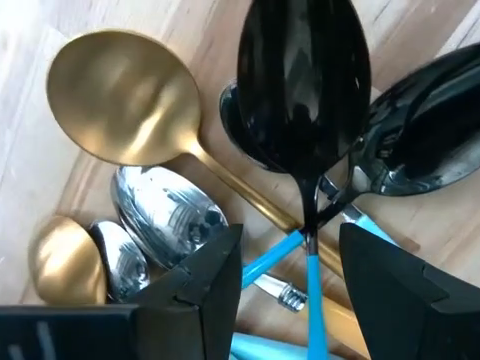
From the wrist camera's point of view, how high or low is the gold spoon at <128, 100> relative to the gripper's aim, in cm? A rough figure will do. 4 cm up
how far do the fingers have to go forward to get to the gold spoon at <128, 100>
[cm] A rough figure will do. about 3 cm
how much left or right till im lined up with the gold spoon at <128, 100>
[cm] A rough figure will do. 6 cm to the left
